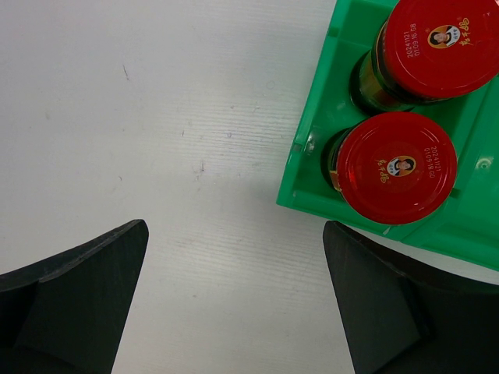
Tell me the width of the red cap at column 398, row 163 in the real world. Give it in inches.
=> about 2.6 inches
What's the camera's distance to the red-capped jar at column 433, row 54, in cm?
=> about 16.3 centimeters
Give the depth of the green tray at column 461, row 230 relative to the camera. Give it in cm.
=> about 29.5 centimeters
